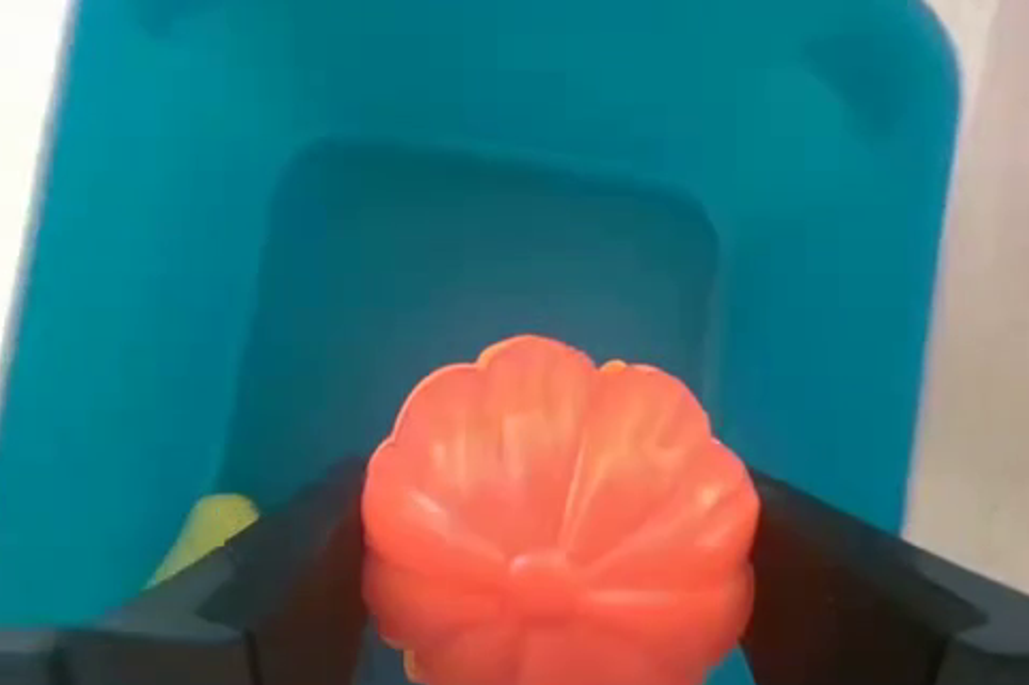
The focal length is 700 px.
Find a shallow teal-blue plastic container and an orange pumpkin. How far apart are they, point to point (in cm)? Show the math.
Shallow teal-blue plastic container: pixel (374, 182), depth ~ 16.6 cm
Orange pumpkin: pixel (560, 500), depth ~ 8.5 cm
Offset across the image ~ 7.0 cm
Depth offset = 16.6 - 8.5 = 8.1 cm
Total distance = sqrt(offset across the image**2 + depth offset**2) = sqrt(7.0**2 + 8.1**2) = 10.7 cm
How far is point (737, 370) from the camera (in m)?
0.16
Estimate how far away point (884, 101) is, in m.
0.11
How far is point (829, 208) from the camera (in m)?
0.13
